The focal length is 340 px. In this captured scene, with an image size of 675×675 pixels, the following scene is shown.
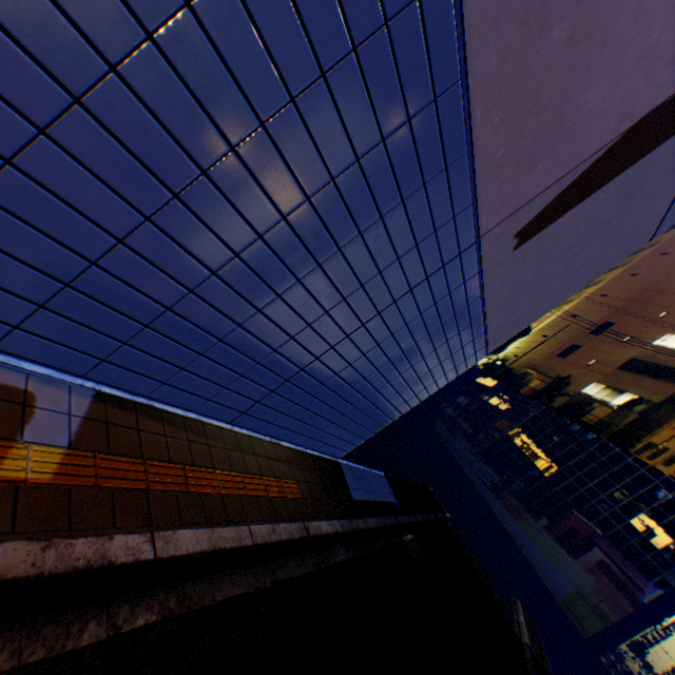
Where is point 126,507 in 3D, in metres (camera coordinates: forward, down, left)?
(2.87, 1.45, 1.80)

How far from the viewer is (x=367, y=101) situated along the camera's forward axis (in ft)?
8.83

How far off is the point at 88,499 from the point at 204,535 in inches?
47.6

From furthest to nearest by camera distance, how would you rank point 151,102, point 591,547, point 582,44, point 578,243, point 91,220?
point 591,547
point 578,243
point 582,44
point 91,220
point 151,102

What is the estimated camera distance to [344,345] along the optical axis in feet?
16.5

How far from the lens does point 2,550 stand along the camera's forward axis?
2027 millimetres

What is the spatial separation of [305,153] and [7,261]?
2282 mm

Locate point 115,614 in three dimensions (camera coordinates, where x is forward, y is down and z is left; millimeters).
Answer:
(2496, 2048, 1642)

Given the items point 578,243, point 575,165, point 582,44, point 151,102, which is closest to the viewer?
point 151,102

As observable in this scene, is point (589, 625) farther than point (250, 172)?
Yes

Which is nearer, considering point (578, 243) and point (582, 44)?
point (582, 44)

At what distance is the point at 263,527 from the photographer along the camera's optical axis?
4270 millimetres

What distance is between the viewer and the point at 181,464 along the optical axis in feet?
12.3

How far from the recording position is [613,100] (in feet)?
13.1

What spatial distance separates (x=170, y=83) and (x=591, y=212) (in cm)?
638

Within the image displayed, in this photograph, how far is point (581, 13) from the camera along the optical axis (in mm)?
3018

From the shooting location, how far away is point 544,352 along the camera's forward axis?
3491cm

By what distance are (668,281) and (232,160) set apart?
43.5 metres

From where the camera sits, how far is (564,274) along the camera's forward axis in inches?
274

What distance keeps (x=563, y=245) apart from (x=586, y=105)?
266 centimetres

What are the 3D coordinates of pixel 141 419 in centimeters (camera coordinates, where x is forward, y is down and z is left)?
(366, 89, 212)

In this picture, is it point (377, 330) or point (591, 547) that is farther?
point (591, 547)

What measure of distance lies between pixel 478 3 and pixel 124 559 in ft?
16.5
